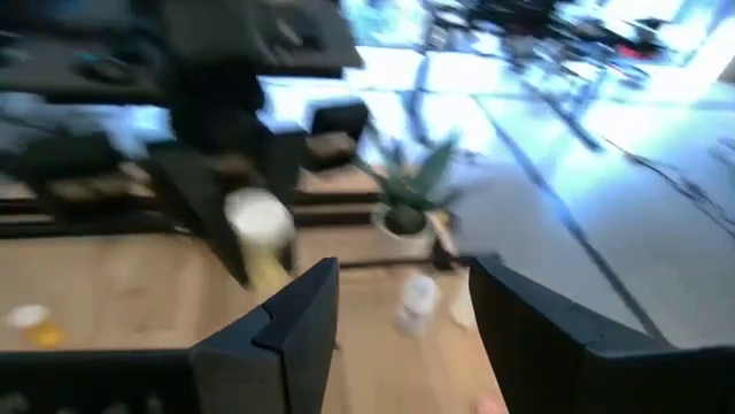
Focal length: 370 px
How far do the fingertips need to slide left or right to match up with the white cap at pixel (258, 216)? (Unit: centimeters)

7.0 centimeters left

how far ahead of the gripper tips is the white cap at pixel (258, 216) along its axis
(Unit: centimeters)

8.2 centimeters

